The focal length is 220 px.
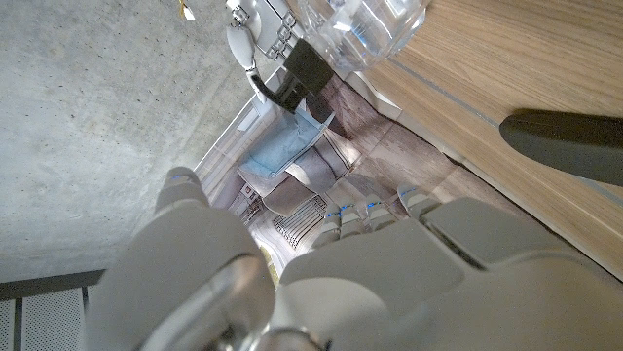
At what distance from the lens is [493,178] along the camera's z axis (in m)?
0.557

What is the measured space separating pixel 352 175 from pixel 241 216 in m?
0.482

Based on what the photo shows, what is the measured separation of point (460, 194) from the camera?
57.2cm

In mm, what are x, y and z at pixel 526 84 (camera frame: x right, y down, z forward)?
(256, -106, 254)

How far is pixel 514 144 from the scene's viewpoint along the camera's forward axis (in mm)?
306

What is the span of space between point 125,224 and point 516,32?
1.461m

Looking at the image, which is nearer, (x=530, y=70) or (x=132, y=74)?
(x=530, y=70)

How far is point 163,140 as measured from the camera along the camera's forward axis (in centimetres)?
92.7

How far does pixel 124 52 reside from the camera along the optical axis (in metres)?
0.670

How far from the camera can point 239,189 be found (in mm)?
933

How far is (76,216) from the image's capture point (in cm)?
91.5

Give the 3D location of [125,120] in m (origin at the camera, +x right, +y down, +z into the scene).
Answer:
(-0.669, -0.210, 0.792)

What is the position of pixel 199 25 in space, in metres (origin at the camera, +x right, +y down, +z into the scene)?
(-0.372, -0.492, 0.739)

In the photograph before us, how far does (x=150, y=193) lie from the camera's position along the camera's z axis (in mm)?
1056

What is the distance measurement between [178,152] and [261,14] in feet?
2.654

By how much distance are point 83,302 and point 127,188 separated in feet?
1.829

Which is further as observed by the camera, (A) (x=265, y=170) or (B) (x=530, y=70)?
(A) (x=265, y=170)

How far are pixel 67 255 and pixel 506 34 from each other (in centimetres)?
160.8

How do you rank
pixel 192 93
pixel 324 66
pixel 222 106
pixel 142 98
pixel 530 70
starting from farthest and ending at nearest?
pixel 222 106 → pixel 192 93 → pixel 142 98 → pixel 530 70 → pixel 324 66

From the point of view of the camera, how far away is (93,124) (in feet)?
2.440

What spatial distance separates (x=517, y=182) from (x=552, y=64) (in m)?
0.350

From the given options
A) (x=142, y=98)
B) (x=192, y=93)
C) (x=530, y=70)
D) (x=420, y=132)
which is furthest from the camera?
(x=192, y=93)

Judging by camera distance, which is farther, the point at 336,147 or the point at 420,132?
the point at 336,147
